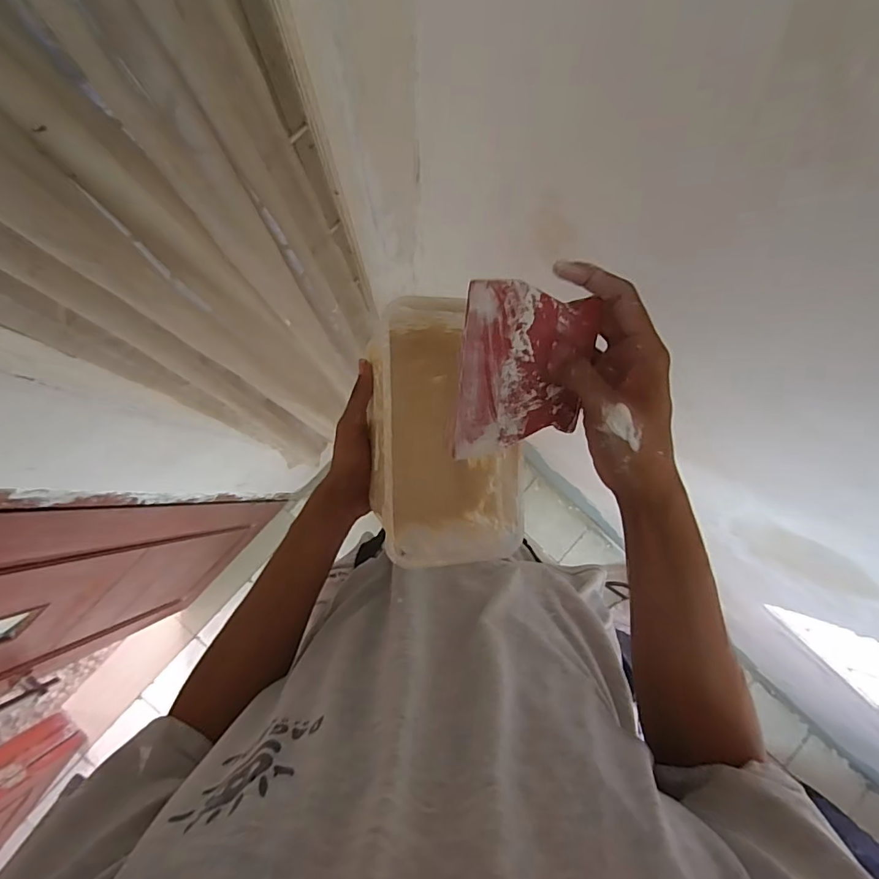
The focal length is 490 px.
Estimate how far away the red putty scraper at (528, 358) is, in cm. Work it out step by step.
Endpoints: (486, 280), (486, 455)
Actual span ~ 12.2 cm
Span in pixels = 455 - 280 = 175 px
Distance from the camera = focal length * actual span / span in pixels = 490 * 12.2 / 175 = 34.2 cm
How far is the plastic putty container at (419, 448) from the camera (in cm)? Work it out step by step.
Endpoints: (437, 297), (449, 565)
Actual span ~ 22.8 cm
Span in pixels = sqrt((449 - 437)**2 + (565 - 297)**2) = 268 px
Distance from the camera = focal length * actual span / span in pixels = 490 * 22.8 / 268 = 41.7 cm
